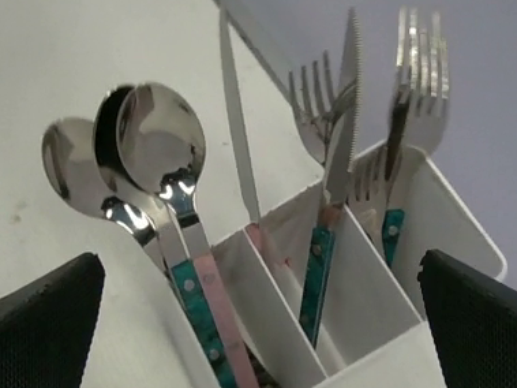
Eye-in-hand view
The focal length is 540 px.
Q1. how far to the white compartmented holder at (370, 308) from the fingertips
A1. Straight-line range from the fingertips to the white compartmented holder at (370, 308): 17cm.

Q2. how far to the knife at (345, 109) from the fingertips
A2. Straight-line range from the fingertips to the knife at (345, 109): 15cm.

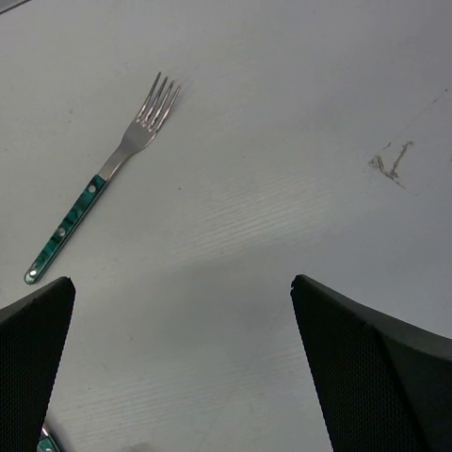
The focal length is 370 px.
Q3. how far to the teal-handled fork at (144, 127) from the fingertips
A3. Straight-line range from the fingertips to the teal-handled fork at (144, 127): 20cm.

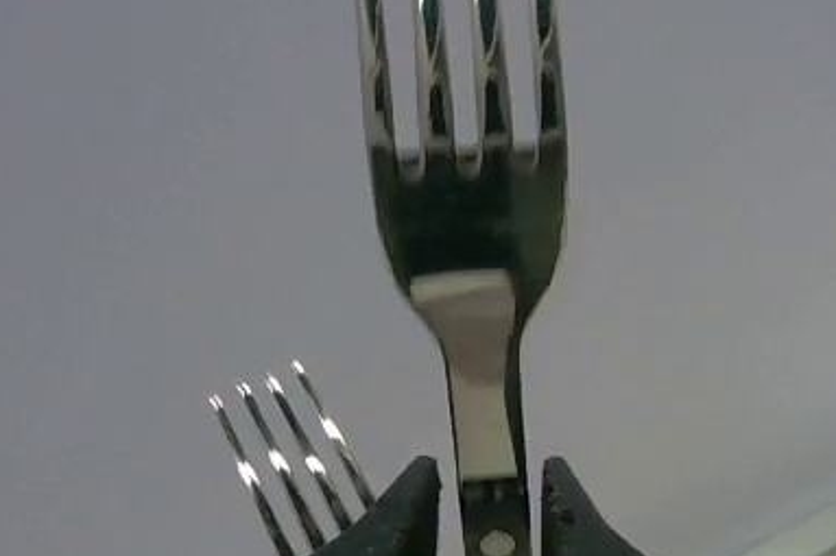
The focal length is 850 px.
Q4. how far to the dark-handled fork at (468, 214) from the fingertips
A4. Straight-line range from the fingertips to the dark-handled fork at (468, 214): 6cm.

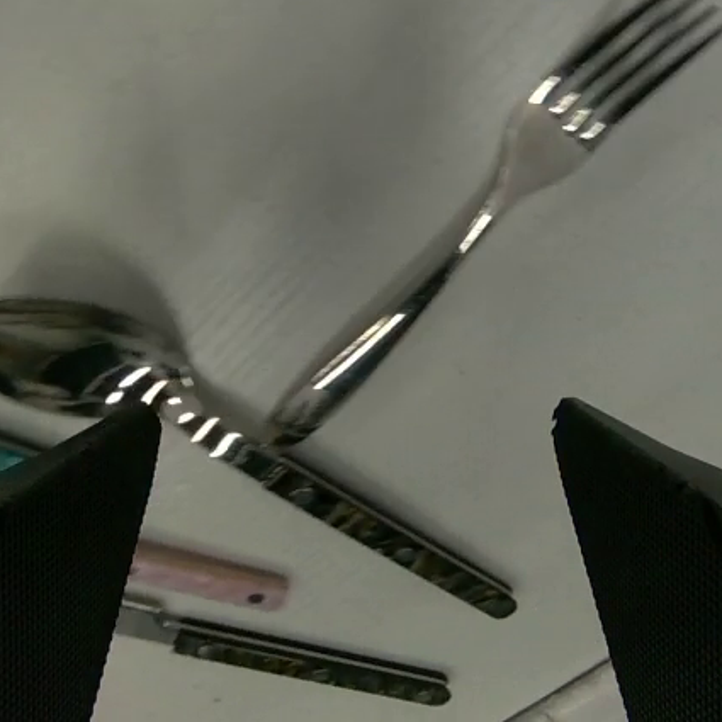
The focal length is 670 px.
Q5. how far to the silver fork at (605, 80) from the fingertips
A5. Straight-line range from the fingertips to the silver fork at (605, 80): 10cm.

